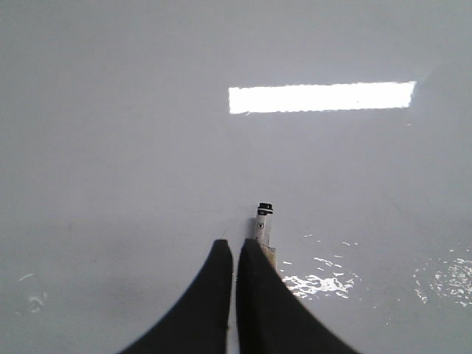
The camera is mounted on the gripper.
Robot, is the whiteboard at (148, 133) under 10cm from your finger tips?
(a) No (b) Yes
a
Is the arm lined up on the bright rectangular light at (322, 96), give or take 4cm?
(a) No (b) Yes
a
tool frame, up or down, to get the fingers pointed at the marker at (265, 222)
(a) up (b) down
b
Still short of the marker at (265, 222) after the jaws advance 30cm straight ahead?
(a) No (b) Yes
a
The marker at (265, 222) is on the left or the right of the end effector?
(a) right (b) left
a
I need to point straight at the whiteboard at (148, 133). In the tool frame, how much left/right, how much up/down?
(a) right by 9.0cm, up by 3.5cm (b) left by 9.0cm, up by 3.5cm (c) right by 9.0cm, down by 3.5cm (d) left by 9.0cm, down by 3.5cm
d
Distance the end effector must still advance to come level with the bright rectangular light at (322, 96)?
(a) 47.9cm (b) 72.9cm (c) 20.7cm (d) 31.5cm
d
